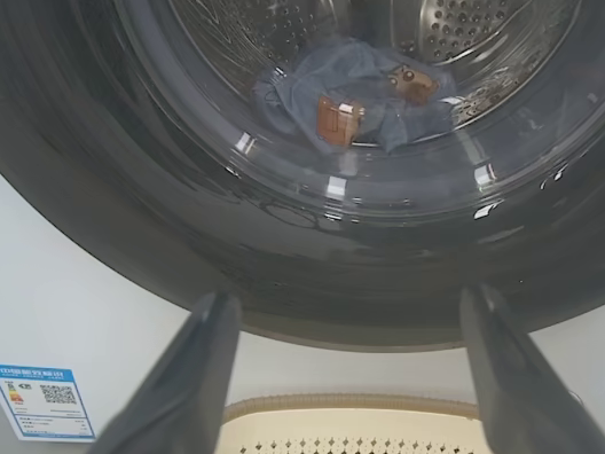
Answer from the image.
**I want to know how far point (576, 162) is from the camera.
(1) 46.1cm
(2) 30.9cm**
2

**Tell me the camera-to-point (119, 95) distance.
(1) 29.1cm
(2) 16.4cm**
1

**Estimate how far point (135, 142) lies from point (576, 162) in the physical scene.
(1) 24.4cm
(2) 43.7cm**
1

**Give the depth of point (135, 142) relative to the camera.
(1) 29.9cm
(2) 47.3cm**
1

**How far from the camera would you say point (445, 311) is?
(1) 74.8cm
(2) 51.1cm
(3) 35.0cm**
3

